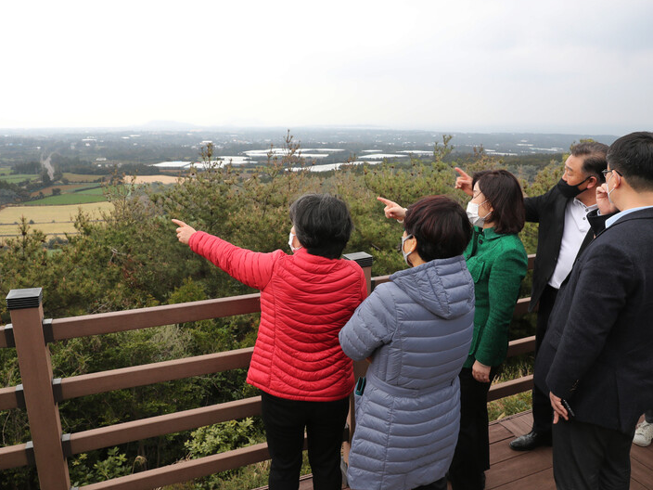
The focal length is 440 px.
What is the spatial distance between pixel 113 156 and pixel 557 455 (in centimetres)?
1884

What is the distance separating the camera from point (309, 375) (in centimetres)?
152

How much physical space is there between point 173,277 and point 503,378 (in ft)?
20.0

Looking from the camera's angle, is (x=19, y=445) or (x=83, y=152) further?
(x=83, y=152)

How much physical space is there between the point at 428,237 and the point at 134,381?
1.34 m

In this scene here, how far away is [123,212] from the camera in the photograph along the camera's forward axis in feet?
33.5

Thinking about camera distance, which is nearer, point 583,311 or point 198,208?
point 583,311

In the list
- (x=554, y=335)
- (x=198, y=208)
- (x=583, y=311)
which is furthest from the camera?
(x=198, y=208)

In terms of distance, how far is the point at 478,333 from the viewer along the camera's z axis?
185 centimetres

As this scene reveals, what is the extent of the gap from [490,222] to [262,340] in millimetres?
1054

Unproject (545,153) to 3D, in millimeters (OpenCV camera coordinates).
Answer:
(5289, -2207, 10635)

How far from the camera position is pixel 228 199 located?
28.7 ft

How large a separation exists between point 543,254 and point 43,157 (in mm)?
24095

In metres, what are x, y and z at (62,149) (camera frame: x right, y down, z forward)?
(-14.22, -5.12, 23.34)

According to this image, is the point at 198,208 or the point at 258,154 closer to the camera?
the point at 198,208

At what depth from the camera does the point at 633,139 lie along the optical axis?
4.37ft

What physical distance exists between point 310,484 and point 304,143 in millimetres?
11833

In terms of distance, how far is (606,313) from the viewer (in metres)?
1.30

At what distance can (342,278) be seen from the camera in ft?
4.89

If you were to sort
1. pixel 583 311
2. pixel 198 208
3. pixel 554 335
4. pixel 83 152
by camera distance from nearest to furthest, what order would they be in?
pixel 583 311, pixel 554 335, pixel 198 208, pixel 83 152

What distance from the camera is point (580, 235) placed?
2116 millimetres

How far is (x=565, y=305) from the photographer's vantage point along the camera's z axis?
4.90 feet

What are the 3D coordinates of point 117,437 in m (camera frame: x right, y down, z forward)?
(-0.89, 0.81, 1.85)
